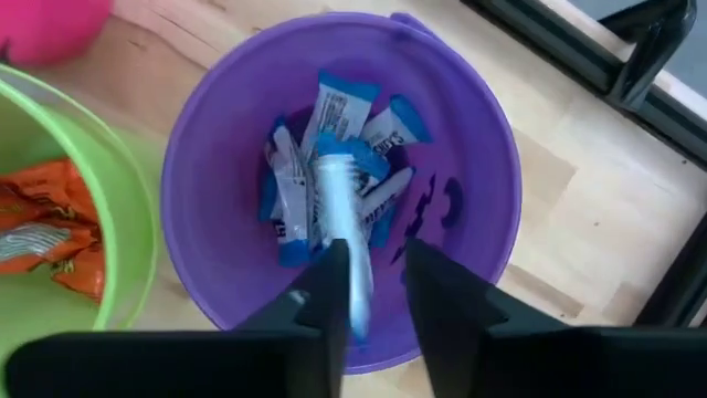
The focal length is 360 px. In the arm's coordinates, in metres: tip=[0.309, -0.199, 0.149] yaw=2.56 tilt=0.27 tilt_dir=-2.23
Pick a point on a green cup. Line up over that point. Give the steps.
Green cup: pixel (52, 131)
Going straight down, the gripper lands at: (364, 210)
Gap right in the image ≈ -0.120 m
Gap up in the image ≈ 0.041 m
Image right, in the arm's axes = (cos(yaw), sin(yaw)) = (cos(2.56), sin(2.56)) = (-0.836, 0.549)
Image up, in the arm's axes = (-sin(yaw), cos(yaw)) = (-0.549, -0.836)
Move = gap right × image right + gap up × image up = -0.120 × (-0.836, 0.549) + 0.041 × (-0.549, -0.836) = (0.078, -0.100) m
Target = tip + move = (0.309, -0.199) + (0.078, -0.100) = (0.387, -0.299) m
Length of the move = √(0.078² + (-0.100)²) = 0.127 m
Lined up to begin with (within 0.02 m)? 0.127 ≥ 0.02, so no
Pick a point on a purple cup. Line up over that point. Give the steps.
Purple cup: pixel (457, 211)
Going straight down, the gripper lands at: (364, 210)
Gap right in the image ≈ 0.049 m
Gap up in the image ≈ 0.004 m
Image right, in the arm's axes = (cos(yaw), sin(yaw)) = (cos(2.56), sin(2.56)) = (-0.836, 0.549)
Image up, in the arm's axes = (-sin(yaw), cos(yaw)) = (-0.549, -0.836)
Move = gap right × image right + gap up × image up = 0.049 × (-0.836, 0.549) + 0.004 × (-0.549, -0.836) = (-0.043, 0.024) m
Target = tip + move = (0.309, -0.199) + (-0.043, 0.024) = (0.266, -0.175) m
Length of the move = √((-0.043)² + 0.024²) = 0.049 m
Lined up to begin with (within 0.02 m)? 0.049 ≥ 0.02, so no
